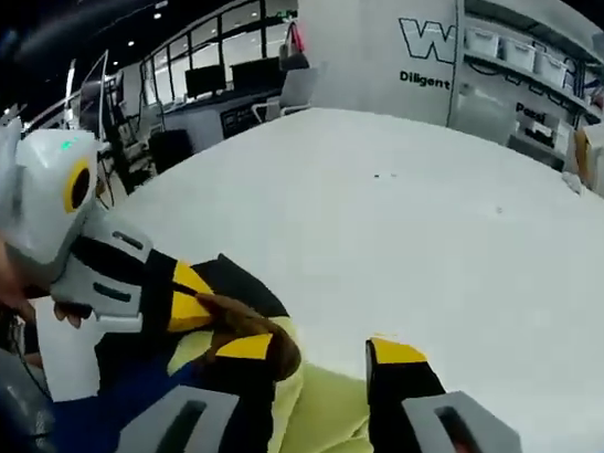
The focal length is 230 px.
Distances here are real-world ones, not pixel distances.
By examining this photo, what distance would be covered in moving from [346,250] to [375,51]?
101.02 inches

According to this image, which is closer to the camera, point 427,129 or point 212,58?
point 427,129

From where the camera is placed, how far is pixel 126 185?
2.021 ft

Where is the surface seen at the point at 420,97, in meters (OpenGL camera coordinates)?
(1.199, 1.351, -1.931)

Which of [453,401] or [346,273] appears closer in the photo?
[453,401]

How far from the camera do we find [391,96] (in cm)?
208.4

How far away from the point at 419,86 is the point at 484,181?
218.1cm

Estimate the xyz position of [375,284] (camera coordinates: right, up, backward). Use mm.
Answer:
(71, -56, -212)

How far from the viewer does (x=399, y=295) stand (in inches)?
7.79

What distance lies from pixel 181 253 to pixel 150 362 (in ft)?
0.505

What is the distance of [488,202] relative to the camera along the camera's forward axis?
309mm

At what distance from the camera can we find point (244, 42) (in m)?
2.974

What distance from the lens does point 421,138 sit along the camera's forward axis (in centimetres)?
57.5

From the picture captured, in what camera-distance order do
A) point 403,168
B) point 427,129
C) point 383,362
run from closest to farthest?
point 383,362 < point 403,168 < point 427,129

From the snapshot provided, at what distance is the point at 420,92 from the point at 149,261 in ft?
8.579

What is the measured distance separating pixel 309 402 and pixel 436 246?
8.49 inches

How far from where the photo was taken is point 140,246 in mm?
143

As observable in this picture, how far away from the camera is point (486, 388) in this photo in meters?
0.108

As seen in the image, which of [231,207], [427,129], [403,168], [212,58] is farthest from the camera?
[212,58]

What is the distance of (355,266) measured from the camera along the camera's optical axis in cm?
23.2

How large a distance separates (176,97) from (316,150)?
19.106ft

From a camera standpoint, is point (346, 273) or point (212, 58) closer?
point (346, 273)

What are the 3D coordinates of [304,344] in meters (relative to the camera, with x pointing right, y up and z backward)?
(0.001, -0.094, -0.171)
